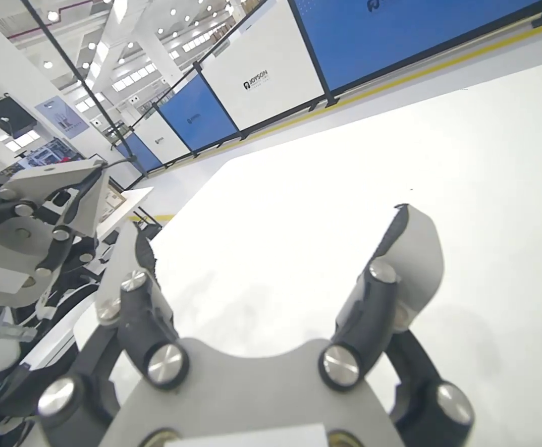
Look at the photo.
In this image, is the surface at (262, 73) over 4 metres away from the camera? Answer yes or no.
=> No.
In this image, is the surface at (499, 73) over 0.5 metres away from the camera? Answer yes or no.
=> Yes.
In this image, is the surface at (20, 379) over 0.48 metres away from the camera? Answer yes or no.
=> Yes.
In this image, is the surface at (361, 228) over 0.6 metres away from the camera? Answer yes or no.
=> No.
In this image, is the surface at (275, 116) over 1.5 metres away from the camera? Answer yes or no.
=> Yes.
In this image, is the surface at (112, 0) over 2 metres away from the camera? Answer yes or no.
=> Yes.
